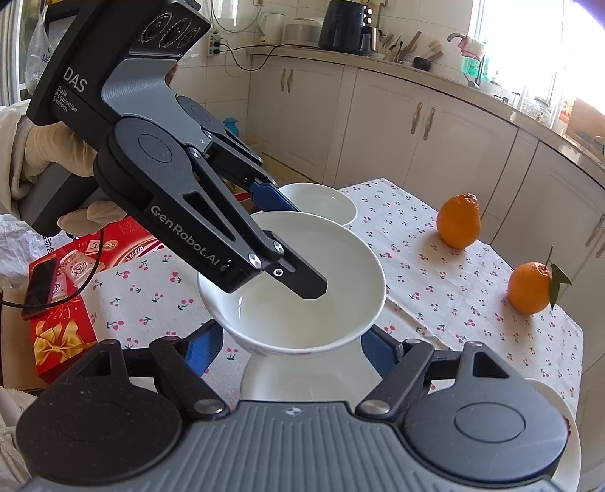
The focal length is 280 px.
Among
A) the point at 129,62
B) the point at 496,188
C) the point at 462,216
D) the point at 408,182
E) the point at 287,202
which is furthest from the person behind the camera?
the point at 408,182

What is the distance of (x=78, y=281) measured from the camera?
0.438 metres

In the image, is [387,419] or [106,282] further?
[106,282]

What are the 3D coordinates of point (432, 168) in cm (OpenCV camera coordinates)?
(56.3, -36.9, 99.9)

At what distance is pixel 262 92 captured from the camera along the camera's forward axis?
61.94 inches

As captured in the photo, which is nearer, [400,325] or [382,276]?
[382,276]

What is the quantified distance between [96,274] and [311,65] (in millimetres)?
1427

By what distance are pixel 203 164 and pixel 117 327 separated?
8.16 inches

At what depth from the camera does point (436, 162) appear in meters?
0.976

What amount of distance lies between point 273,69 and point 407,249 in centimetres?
154.4

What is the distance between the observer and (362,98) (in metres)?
1.101

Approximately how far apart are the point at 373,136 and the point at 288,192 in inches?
38.24

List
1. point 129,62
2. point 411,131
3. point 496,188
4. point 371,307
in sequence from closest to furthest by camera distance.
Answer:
point 129,62, point 371,307, point 496,188, point 411,131

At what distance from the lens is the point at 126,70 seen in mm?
85

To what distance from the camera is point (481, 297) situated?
1.129ft

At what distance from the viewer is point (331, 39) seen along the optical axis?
3.470 feet

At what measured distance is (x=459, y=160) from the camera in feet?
2.938

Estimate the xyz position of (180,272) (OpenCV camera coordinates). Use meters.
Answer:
(-0.131, 0.014, 0.310)

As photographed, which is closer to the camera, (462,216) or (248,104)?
(462,216)

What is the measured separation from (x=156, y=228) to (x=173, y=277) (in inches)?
9.08

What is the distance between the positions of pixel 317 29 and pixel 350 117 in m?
0.636

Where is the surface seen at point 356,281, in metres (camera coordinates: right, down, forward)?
(0.038, 0.013, 0.165)

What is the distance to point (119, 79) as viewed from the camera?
86mm
